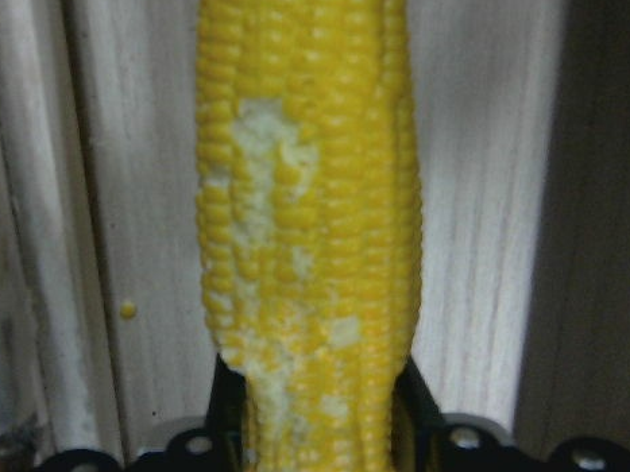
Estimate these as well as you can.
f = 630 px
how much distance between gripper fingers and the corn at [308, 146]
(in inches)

3.1in

